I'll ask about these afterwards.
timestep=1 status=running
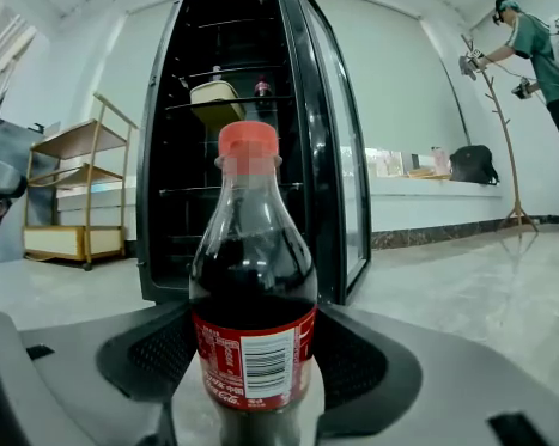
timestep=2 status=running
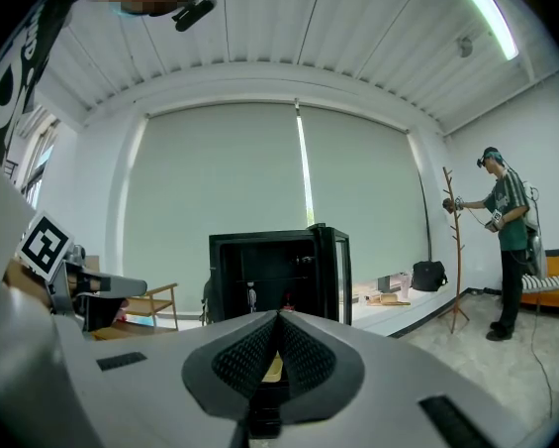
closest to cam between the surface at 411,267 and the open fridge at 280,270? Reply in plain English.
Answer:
In this photo, of the surface at 411,267 and the open fridge at 280,270, the one closer to the camera is the open fridge at 280,270.
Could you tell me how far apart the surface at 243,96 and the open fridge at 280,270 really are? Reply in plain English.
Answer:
The real-world distance between the surface at 243,96 and the open fridge at 280,270 is approximately 178.8 centimetres.
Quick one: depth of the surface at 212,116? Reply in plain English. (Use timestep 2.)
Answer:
Seen from the camera, the surface at 212,116 lies at a depth of 131.8 centimetres.
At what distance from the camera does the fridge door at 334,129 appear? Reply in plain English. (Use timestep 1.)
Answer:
The estimated depth of the fridge door at 334,129 from the camera is 28.1 centimetres.
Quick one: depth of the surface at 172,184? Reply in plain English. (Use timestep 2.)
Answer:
The range from the camera to the surface at 172,184 is 116.1 centimetres.
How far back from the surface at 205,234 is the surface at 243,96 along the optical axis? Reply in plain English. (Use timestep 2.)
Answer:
With the surface at 205,234 set to zero depth, the surface at 243,96 sits at 20.5 centimetres.
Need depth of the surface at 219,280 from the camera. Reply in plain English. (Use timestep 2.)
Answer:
The surface at 219,280 sits 44.2 centimetres from the camera.
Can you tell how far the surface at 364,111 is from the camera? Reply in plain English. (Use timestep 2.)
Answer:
The range from the camera to the surface at 364,111 is 153.6 centimetres.
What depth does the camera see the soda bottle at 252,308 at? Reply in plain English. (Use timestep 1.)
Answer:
The range from the camera to the soda bottle at 252,308 is 6.3 centimetres.
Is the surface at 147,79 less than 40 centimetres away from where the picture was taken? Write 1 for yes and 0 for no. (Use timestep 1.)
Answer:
0
